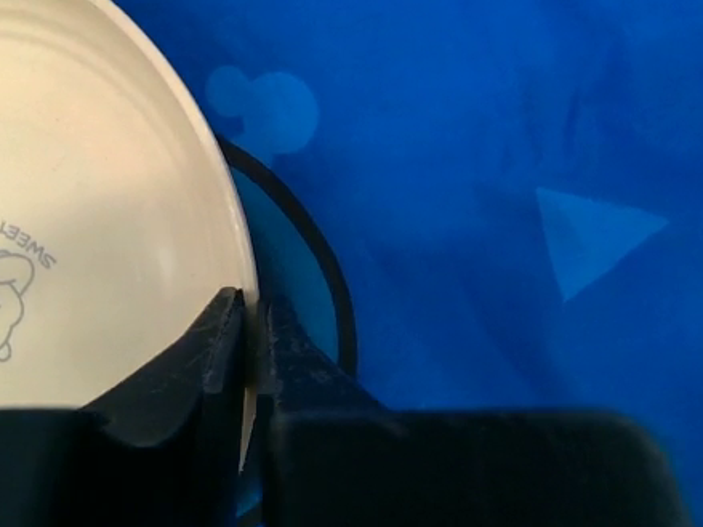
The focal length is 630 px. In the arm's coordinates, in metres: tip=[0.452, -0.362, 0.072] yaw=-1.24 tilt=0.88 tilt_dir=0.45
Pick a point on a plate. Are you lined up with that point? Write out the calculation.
Plate: pixel (4, 217)
Going straight down, the gripper lands at: (280, 281)
Error right in the image: about -0.071 m
Error up in the image: about 0.020 m
Image right, in the arm's axes = (cos(yaw), sin(yaw)) = (cos(-1.24), sin(-1.24)) = (0.325, -0.946)
Image up, in the arm's axes = (-sin(yaw), cos(yaw)) = (0.946, 0.325)
Move = error right * image right + error up * image up = -0.071 * (0.325, -0.946) + 0.020 * (0.946, 0.325) = (-0.004, 0.074) m
Goal = tip + move = (0.452, -0.362) + (-0.004, 0.074) = (0.448, -0.288) m
Distance to move = sqrt((-0.004)^2 + 0.074^2) = 0.074 m
Lined up (within 0.02 m)? 0.074 >= 0.02, so no
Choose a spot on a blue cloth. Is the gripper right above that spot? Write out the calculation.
Blue cloth: pixel (502, 52)
Going straight down, the gripper lands at: (280, 281)
Error right in the image: about 0.064 m
Error up in the image: about 0.067 m
Image right, in the arm's axes = (cos(yaw), sin(yaw)) = (cos(-1.24), sin(-1.24)) = (0.325, -0.946)
Image up, in the arm's axes = (-sin(yaw), cos(yaw)) = (0.946, 0.325)
Move = error right * image right + error up * image up = 0.064 * (0.325, -0.946) + 0.067 * (0.946, 0.325) = (0.084, -0.039) m
Goal = tip + move = (0.452, -0.362) + (0.084, -0.039) = (0.536, -0.401) m
Distance to move = sqrt(0.084^2 + (-0.039)^2) = 0.093 m
Lined up (within 0.02 m)? 0.093 >= 0.02, so no
